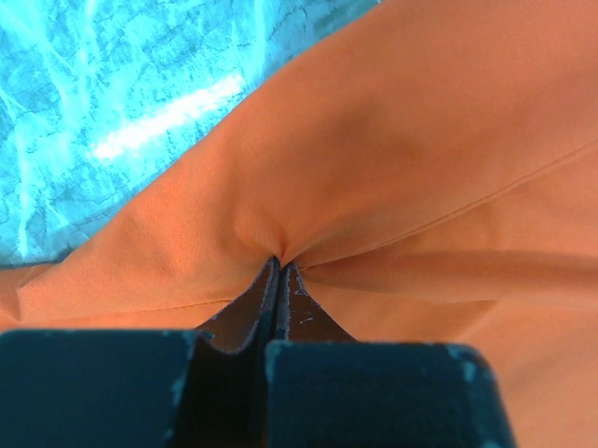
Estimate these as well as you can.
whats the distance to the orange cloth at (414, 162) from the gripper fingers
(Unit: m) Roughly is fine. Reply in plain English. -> Estimated at 0.07 m.
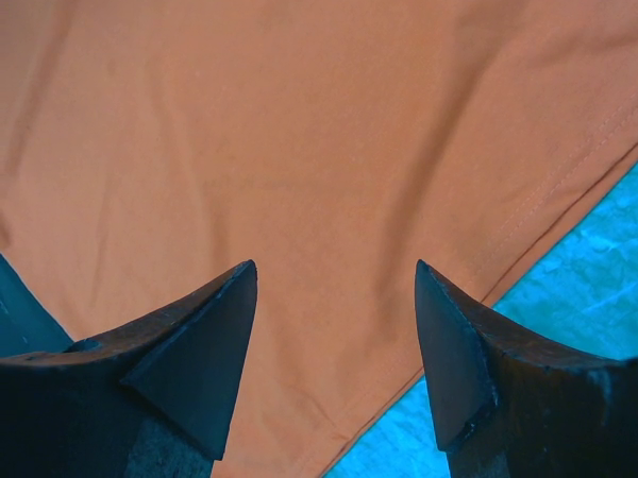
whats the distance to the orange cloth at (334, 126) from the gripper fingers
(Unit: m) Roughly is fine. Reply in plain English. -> Estimated at 0.13 m.
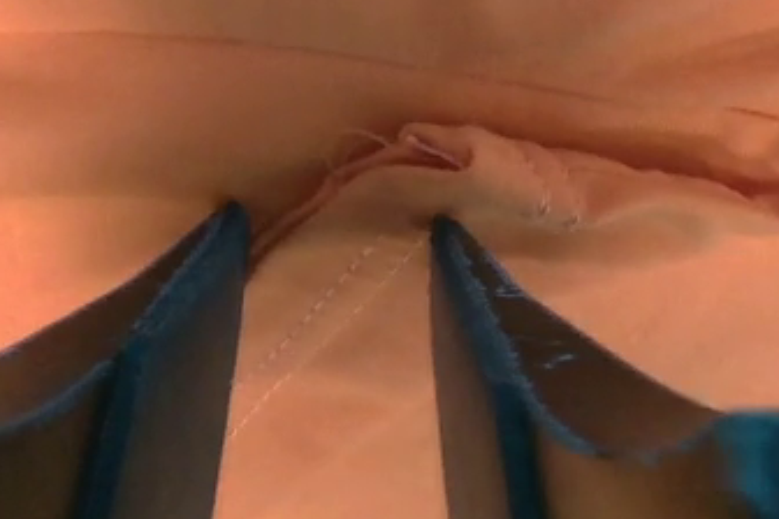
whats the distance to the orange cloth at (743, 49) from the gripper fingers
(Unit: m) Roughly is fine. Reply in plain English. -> Estimated at 0.07 m.
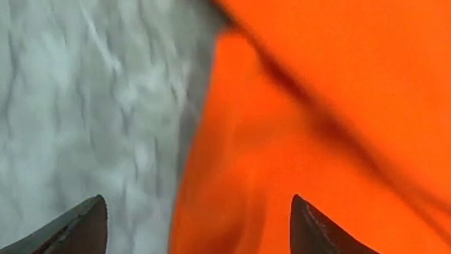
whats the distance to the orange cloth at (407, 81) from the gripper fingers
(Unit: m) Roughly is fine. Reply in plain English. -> Estimated at 0.08 m.
